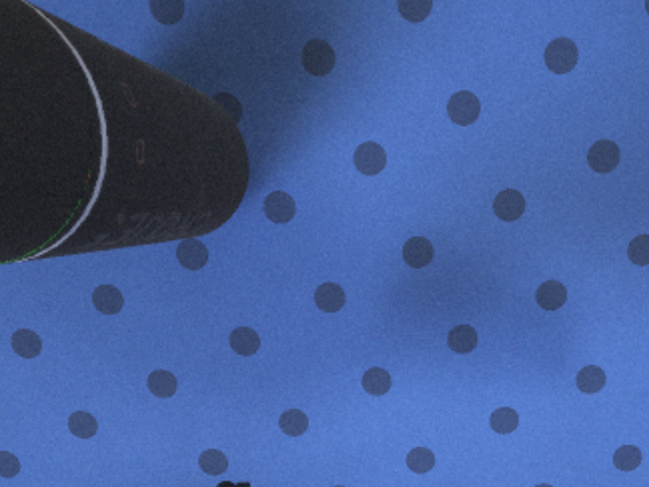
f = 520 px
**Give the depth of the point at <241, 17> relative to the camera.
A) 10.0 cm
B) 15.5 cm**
B)

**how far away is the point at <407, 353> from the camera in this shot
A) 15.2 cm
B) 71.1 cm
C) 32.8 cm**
A)

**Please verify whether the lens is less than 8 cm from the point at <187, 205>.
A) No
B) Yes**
A)

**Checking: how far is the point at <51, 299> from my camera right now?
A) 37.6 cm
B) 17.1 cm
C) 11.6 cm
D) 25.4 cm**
B)

